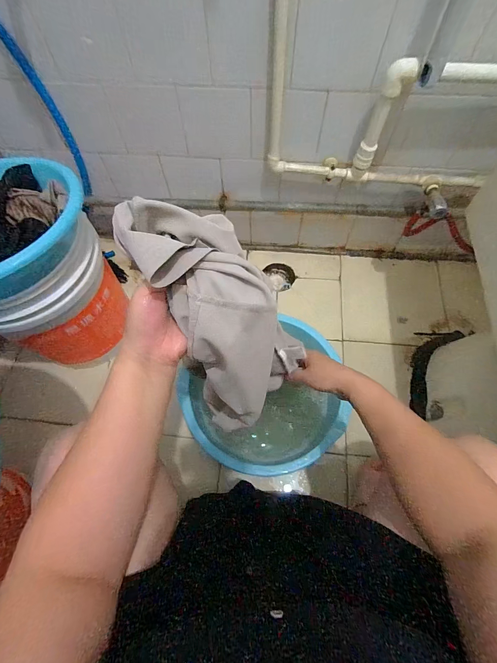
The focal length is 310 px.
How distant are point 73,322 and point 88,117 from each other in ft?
1.499

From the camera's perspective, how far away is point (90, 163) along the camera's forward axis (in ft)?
2.544

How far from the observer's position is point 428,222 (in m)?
0.718

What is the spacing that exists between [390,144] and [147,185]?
0.601 meters

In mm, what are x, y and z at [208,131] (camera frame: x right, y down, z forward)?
(-90, -448, 686)

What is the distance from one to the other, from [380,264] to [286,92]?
570 mm

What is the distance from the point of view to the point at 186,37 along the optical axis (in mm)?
543

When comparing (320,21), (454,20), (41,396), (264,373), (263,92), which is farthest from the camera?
(41,396)

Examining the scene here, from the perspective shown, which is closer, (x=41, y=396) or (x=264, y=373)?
(x=264, y=373)

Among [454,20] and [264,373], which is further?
[454,20]

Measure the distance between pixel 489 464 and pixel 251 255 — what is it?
2.676ft

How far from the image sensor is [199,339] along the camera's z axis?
11.74 inches

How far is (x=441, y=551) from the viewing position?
0.292 metres

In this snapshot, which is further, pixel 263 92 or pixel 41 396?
pixel 41 396

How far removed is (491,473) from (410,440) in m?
0.104

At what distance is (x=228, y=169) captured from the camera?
0.760 m

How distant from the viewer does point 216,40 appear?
542 millimetres

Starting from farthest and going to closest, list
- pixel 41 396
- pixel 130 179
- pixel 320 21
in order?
pixel 41 396 > pixel 130 179 > pixel 320 21

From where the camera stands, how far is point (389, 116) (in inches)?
23.23

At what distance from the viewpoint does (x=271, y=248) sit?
1.019 metres

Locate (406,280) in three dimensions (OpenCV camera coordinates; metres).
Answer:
(0.485, -0.155, 0.942)

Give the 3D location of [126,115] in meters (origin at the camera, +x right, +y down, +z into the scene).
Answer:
(-0.268, -0.476, 0.675)

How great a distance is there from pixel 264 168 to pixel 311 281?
357 mm
